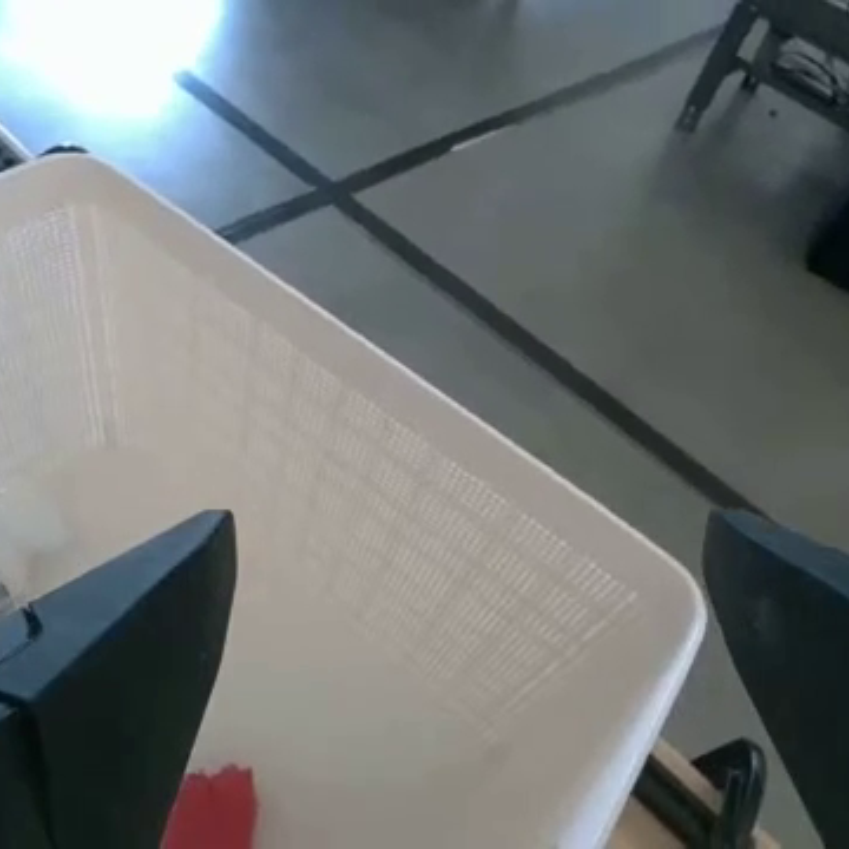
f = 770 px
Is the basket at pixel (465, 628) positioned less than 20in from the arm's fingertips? Yes.
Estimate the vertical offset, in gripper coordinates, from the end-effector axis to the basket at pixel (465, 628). Down by 7.3in.
